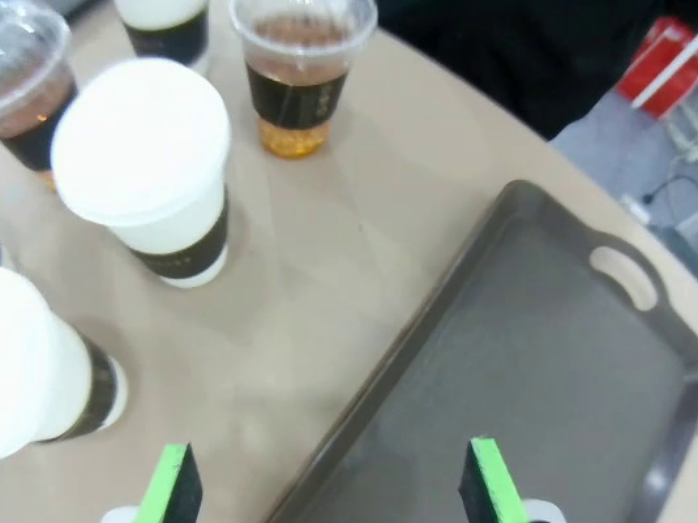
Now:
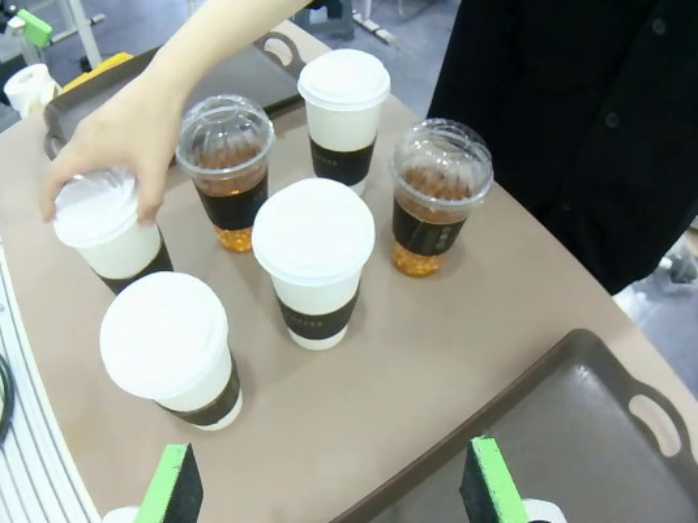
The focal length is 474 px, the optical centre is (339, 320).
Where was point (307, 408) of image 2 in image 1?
[206, 365]
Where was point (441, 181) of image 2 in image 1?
[307, 26]
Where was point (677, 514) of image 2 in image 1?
[665, 373]
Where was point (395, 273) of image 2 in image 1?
[270, 159]
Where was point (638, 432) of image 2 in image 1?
[606, 289]
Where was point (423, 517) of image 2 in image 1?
[387, 457]
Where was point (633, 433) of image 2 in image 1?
[601, 292]
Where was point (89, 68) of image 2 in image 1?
out of view
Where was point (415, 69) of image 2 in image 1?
out of view
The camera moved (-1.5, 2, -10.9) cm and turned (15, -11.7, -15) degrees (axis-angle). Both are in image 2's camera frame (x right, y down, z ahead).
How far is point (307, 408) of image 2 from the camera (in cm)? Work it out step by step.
Match in image 1: (206, 365)
Lens distortion: small
Corrected for the turn = (206, 365) rotated by (-15, 11.7, 15) degrees = (278, 466)
Disparity in y = 466 - 408 = 58 px
Pixels from centre = 466 - 320 = 146 px
Depth = (focal length * move down - pixels from centre * move ahead) / disparity = (474 * 2 - 146 * (-10.9)) / 58 = (948 - (-1591.4)) / 58 = 2539.4 / 58 = 43.8 cm
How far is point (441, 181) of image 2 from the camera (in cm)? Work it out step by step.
Match in image 1: (307, 26)
Lens distortion: too large to triangulate
Depth ~ 36.5 cm
